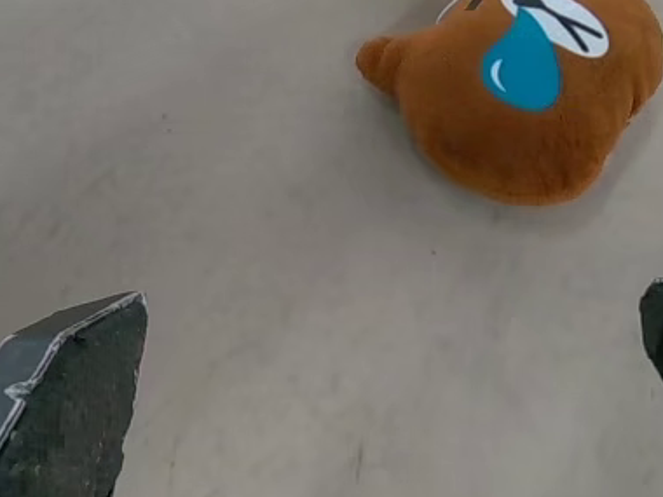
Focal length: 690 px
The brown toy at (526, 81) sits 21.6 cm from the camera.
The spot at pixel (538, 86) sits 21.6 cm from the camera.
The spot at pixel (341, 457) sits 20.4 cm from the camera.
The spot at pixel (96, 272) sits 22.0 cm from the camera.
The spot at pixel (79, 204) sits 22.9 cm from the camera.
